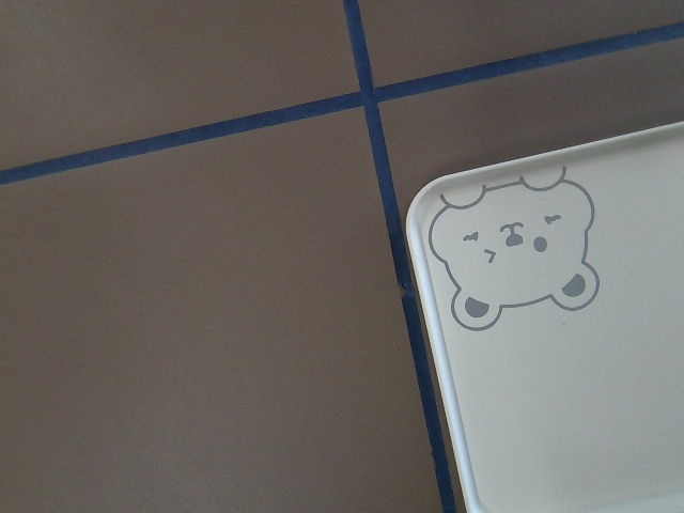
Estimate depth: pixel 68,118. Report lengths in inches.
Maybe 13.8 inches.
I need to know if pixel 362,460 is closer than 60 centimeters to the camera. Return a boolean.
true
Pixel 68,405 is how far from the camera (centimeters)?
36.9 centimeters, roughly.
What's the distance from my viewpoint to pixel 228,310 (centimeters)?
Looks like 35.8 centimeters.
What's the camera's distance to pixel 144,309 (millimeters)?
360 millimeters or so.
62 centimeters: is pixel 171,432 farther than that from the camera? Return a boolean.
false
